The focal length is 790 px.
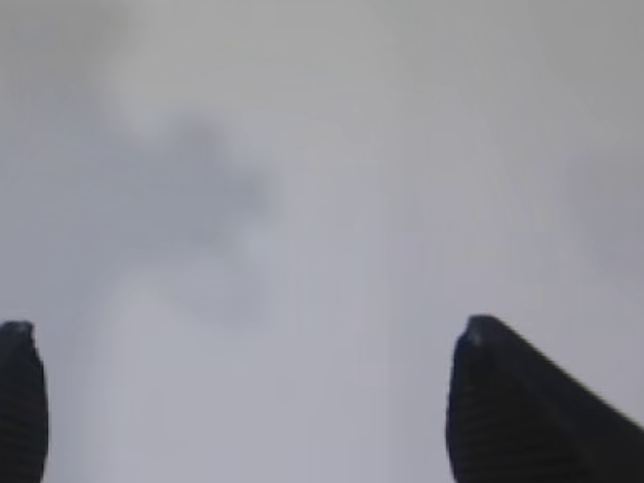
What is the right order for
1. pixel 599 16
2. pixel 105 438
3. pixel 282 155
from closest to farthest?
1. pixel 105 438
2. pixel 282 155
3. pixel 599 16

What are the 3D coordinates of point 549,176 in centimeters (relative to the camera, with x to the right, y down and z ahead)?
(11.9, -3.5, 42.7)

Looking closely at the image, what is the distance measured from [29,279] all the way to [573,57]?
310 mm

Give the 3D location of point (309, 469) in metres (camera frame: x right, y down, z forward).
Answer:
(-0.006, 0.105, 0.377)

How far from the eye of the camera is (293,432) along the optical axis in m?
0.38

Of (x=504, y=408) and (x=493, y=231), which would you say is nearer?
(x=504, y=408)

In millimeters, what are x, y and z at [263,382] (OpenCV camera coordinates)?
(-28, 66, 380)

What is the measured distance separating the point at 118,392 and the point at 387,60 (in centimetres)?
21.8

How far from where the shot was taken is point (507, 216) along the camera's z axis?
418 mm

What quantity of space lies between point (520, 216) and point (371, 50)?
11.7 cm

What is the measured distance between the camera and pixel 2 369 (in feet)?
0.32

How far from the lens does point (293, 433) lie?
1.243 feet

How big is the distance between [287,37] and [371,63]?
47mm

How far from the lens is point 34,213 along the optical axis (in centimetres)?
37.4

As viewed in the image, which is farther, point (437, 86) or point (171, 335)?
point (437, 86)

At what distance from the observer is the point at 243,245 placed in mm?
390

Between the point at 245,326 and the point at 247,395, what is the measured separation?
3.2 centimetres

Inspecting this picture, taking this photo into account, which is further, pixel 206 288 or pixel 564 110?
pixel 564 110

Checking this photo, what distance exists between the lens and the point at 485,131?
1.393 ft

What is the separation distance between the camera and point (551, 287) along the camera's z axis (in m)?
0.41

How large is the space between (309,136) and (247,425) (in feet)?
0.48

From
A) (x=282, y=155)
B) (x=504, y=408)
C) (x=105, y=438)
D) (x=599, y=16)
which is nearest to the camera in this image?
(x=504, y=408)

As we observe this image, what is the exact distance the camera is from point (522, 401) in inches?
3.80
